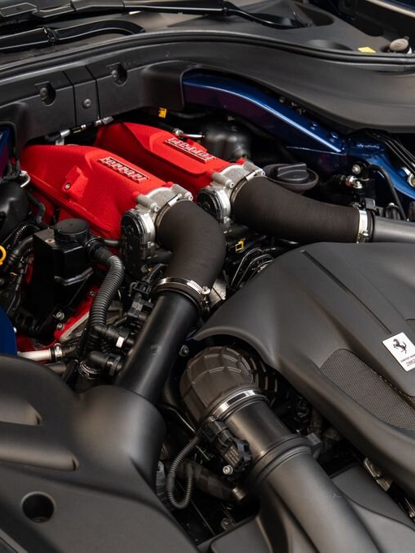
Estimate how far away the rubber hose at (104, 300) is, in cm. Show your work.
Edge pixels: (102, 243), (103, 339)
True span ~ 14.8 cm
Apparent span = sqrt((103 - 102)**2 + (339 - 243)**2) = 96 px
Focal length ~ 1130 px
Distance from the camera = focal length * true span / apparent span = 1130 * 14.8 / 96 = 174.2 cm
